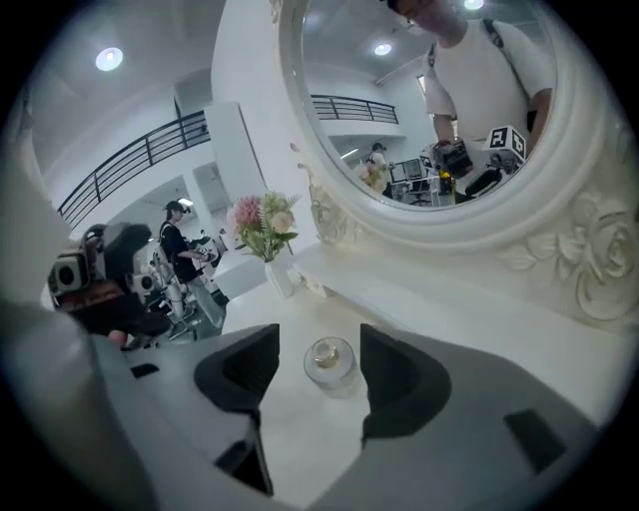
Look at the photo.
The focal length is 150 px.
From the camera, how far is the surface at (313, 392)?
0.179 m.
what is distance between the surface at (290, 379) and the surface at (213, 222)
3.061 m.
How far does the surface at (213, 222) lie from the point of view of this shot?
2.438 m.
